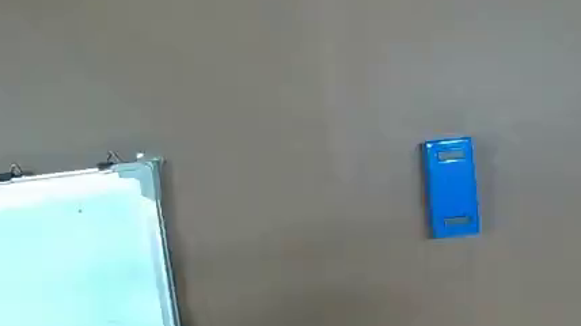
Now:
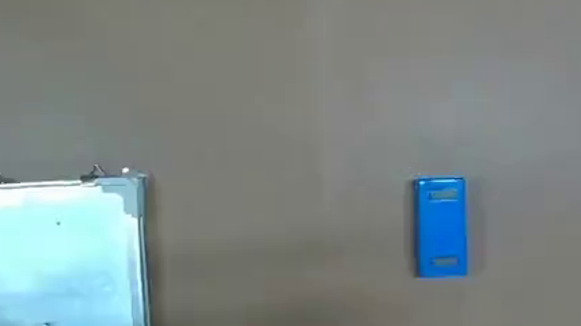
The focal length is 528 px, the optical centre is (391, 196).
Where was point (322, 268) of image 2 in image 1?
[338, 237]
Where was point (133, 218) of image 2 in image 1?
[151, 201]
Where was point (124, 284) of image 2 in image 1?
[147, 267]
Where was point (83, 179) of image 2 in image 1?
[100, 167]
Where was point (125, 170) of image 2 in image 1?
[140, 155]
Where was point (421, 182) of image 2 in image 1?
[428, 145]
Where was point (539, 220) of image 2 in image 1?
[548, 175]
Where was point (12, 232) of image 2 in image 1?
[36, 225]
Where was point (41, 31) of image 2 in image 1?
[45, 26]
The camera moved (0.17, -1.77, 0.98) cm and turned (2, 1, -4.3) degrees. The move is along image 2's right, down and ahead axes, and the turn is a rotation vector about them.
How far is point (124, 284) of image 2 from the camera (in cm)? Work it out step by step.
Same point in image 1: (147, 267)
Lens distortion: small
Without the rotation = (147, 267) rotated by (-2, -1, 4.3) degrees = (129, 267)
Shift in y = 267 − 284 = -17 px
Pixels from centre = 267 − 196 = 71 px
Depth = (focal length × move down − pixels from centre × move ahead) / shift = (528 × (-1.77) − 71 × 0.98) / (-17) = (-934.56 − 69.58) / (-17) = -1004.14 / (-17) = 59.1 cm
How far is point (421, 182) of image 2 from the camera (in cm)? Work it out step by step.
Same point in image 1: (428, 145)
Lens distortion: small
Without the rotation = (428, 145) rotated by (-2, -1, 4.3) degrees = (422, 166)
Shift in y = 166 − 182 = -16 px
Pixels from centre = 166 − 196 = -30 px
Depth = (focal length × move down − pixels from centre × move ahead) / shift = (528 × (-1.77) − (-30) × 0.98) / (-16) = (-934.56 − (-29.4)) / (-16) = -905.16 / (-16) = 56.6 cm
